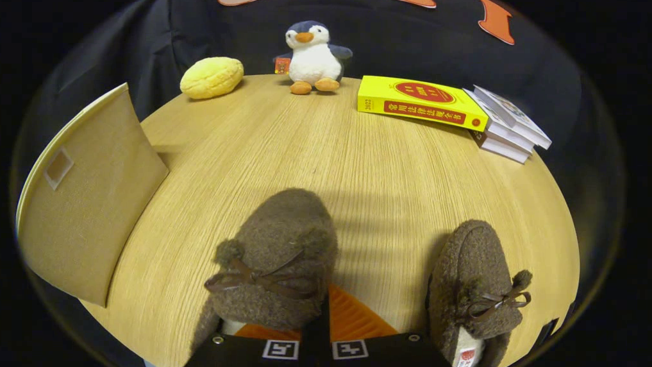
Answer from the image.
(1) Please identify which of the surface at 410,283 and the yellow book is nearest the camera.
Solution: surface at 410,283
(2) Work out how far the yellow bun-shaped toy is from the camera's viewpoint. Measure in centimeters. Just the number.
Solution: 40.2
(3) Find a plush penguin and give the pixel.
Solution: 314,57
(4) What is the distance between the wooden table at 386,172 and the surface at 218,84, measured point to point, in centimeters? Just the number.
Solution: 46.2
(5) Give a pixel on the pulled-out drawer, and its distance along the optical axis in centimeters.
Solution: Not in the image.
